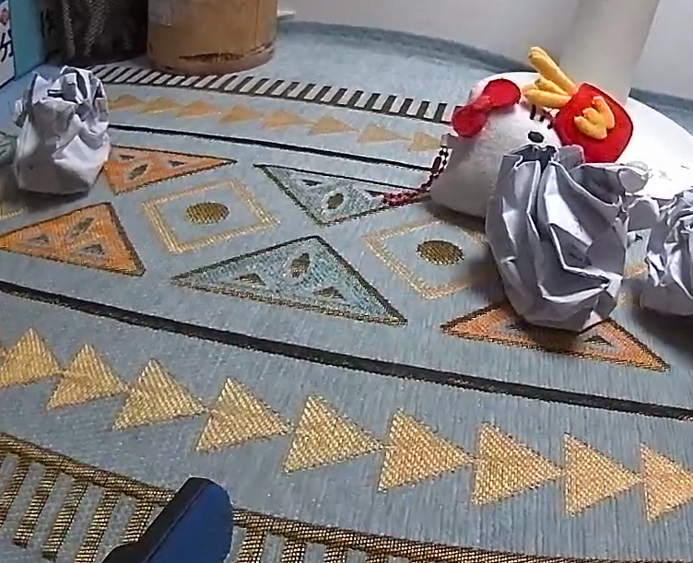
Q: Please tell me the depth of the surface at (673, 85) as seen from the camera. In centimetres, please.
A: 36 cm.
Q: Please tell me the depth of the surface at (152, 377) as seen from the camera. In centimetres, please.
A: 17 cm.
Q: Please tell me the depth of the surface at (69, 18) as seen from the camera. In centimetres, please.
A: 36 cm.
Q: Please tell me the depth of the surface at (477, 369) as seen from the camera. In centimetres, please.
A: 18 cm.
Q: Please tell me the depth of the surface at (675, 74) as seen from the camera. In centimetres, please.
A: 36 cm.
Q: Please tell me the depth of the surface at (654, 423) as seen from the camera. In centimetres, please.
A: 17 cm.
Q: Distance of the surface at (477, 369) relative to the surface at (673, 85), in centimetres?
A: 33 cm.
